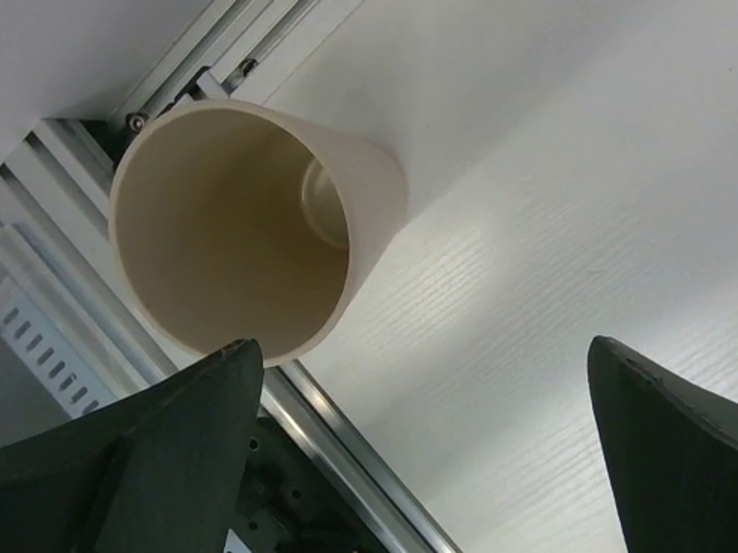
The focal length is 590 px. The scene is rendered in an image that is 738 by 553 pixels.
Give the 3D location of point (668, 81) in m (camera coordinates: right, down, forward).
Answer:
(0.135, -0.088, 0.253)

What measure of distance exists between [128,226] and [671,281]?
23.7 cm

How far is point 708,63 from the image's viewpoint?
246mm

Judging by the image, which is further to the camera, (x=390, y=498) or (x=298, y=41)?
(x=390, y=498)

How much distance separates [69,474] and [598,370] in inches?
4.38

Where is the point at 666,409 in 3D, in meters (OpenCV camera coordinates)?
(0.051, 0.023, 0.096)

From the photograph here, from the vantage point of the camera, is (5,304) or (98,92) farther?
(5,304)

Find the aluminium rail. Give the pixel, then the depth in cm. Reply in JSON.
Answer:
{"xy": [60, 181], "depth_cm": 35.9}

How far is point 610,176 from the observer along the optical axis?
0.269 m

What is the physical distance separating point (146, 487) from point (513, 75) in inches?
9.57

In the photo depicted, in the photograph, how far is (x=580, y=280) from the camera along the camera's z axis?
0.284 meters

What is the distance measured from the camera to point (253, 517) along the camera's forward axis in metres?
0.369

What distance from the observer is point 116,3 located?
0.992ft

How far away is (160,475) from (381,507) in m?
0.275

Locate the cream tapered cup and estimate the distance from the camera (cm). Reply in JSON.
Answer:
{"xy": [254, 226], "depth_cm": 27.1}

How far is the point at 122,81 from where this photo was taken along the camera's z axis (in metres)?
0.361

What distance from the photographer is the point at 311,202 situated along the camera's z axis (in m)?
0.316

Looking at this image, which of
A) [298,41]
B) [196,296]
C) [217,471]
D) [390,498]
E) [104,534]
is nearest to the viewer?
[104,534]

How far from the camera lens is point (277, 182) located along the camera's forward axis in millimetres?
290
